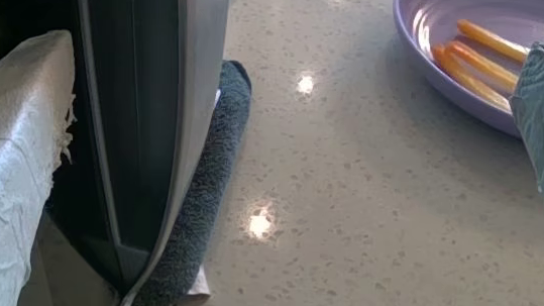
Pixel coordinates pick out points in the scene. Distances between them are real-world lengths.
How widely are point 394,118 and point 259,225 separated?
0.376 ft

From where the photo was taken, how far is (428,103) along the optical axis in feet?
1.300

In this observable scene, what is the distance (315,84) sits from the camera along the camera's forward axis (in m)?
0.404

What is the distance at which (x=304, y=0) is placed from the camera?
0.463 metres

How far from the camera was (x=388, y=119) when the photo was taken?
1.266 feet

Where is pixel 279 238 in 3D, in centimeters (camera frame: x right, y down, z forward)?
(0.3, 4.1, 32.0)

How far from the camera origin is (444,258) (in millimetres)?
319

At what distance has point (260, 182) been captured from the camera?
34.5 cm

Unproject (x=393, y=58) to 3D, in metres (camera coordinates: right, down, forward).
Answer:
(0.078, -0.062, 0.425)

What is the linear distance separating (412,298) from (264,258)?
0.068 metres

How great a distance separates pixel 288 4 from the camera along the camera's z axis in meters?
0.457

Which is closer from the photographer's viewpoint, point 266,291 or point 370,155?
point 266,291

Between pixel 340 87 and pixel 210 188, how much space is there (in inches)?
5.42

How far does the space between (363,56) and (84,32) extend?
317mm

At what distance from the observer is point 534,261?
0.322 meters

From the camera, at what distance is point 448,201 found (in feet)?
1.131

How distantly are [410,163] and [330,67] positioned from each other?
89mm

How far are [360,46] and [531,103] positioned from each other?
31.6 cm

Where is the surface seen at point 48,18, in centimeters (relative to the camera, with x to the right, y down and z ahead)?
(-4.5, -2.7, 12.7)
